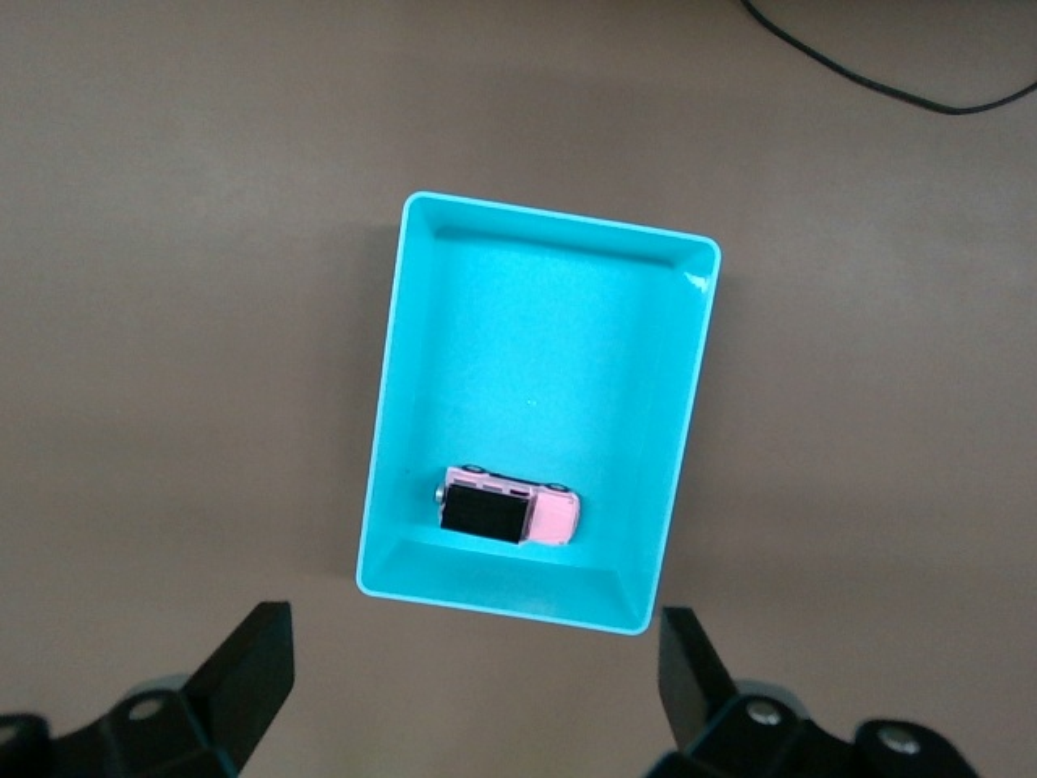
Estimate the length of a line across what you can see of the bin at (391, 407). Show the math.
Actual span ~ 32.2 cm
Opposite edges: (503, 614), (565, 214)
Apparent span = sqrt((565 - 503)**2 + (614 - 214)**2) = 405 px
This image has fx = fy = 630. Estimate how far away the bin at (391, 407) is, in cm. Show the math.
Distance from the camera = focal length * actual span / apparent span = 630 * 32.2 / 405 = 50.1 cm
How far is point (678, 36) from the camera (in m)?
0.549
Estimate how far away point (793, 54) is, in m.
0.550
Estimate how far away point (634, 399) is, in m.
0.582
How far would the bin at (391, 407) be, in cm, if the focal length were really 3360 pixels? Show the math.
Distance from the camera = focal length * actual span / apparent span = 3360 * 32.2 / 405 = 267.1 cm
